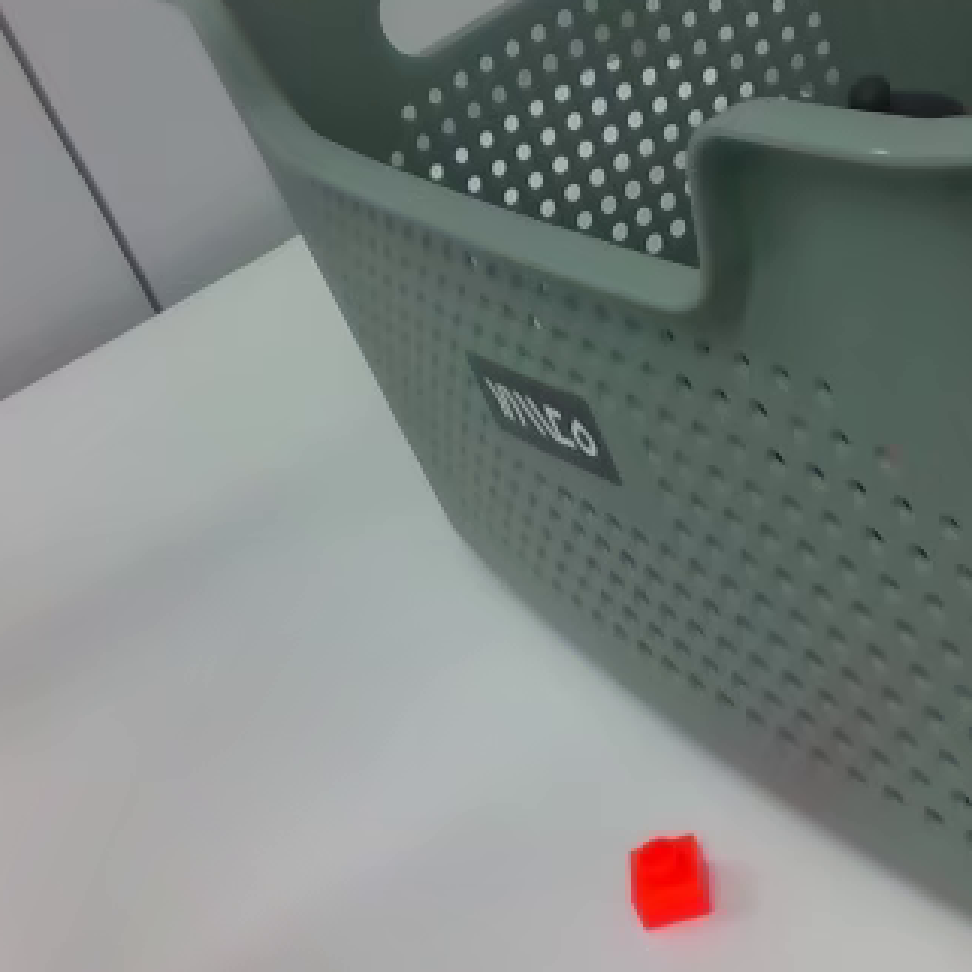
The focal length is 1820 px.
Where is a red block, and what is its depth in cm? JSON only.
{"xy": [668, 867], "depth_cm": 39.6}
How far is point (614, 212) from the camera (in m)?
0.581
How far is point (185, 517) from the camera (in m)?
0.627
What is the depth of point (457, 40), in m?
0.540
